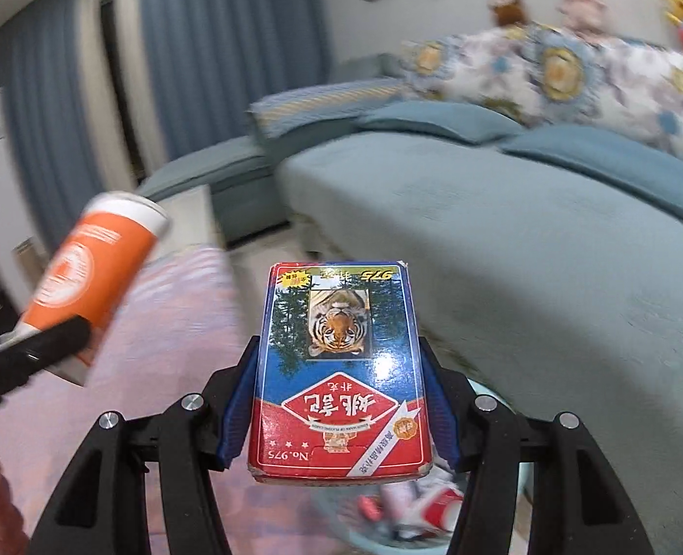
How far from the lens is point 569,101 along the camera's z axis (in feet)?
1.728

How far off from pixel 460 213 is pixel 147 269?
59.0 cm

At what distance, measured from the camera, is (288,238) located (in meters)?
1.422

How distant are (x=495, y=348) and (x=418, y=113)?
31.27 inches

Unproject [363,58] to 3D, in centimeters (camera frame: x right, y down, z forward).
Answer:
(14.2, -138.2, 153.9)

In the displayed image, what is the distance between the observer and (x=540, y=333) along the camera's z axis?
0.291m

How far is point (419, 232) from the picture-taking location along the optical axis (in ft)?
1.523

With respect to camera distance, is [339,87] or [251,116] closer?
[339,87]

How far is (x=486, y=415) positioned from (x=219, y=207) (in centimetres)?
140.7

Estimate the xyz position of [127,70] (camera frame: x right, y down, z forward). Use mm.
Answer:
(-1612, -1540, 1412)

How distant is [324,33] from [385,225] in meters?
2.358

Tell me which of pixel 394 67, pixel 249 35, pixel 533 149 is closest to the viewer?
pixel 533 149

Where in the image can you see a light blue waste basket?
(386, 540)

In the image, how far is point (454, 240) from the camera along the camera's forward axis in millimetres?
409

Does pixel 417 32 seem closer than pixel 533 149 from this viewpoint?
No

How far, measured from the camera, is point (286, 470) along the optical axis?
3.13 inches

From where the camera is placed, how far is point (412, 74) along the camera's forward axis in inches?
40.29

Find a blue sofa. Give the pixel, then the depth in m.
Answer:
(562, 247), 0.318 m

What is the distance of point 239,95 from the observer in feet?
6.274
